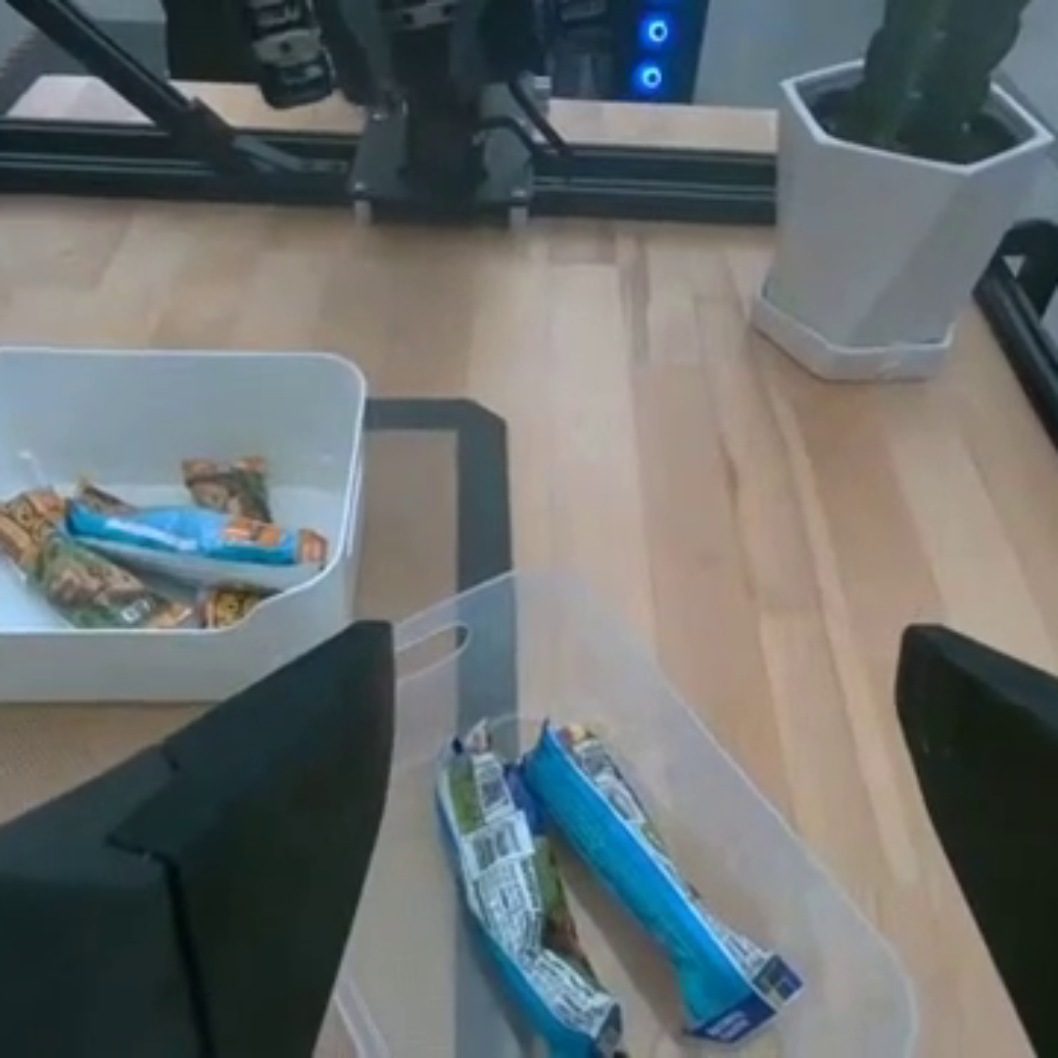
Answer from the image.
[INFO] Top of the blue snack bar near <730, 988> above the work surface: 0.037 m
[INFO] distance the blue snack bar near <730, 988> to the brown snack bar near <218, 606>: 0.252 m
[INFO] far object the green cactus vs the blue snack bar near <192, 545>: The green cactus
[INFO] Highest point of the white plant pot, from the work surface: 0.133 m
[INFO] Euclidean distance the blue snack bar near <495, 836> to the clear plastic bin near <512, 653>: 0.100 m
